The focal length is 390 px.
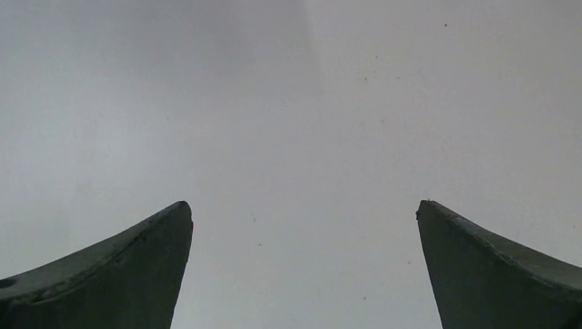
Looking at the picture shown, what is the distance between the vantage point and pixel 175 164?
0.784 feet

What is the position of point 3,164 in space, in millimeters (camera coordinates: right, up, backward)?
(-163, 0, -226)

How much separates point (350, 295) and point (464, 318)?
148 mm

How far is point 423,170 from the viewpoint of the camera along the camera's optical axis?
25.9cm

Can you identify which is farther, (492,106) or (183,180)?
(492,106)

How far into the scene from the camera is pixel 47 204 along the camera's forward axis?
0.747 feet

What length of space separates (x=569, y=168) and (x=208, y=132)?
0.853 ft

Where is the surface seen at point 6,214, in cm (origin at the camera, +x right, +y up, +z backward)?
(-16.0, -2.8, -22.4)

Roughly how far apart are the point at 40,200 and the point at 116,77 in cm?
8.4

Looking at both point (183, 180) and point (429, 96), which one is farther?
point (429, 96)

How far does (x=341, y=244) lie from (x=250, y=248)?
0.059m

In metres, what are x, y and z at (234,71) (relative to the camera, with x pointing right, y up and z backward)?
(-0.036, 0.059, -0.248)

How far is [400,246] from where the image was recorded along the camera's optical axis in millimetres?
254

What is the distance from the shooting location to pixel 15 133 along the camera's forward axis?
0.228 m

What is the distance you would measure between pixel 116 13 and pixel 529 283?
0.255 meters

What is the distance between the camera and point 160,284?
12.0 centimetres

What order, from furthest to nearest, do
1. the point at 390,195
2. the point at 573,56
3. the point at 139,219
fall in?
the point at 573,56 > the point at 390,195 > the point at 139,219

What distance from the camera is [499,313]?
85 millimetres

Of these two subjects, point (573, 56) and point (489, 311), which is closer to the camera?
point (489, 311)

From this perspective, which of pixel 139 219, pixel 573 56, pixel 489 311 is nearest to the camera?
pixel 489 311

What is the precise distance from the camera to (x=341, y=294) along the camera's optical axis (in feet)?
0.807

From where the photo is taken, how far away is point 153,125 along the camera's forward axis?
239mm
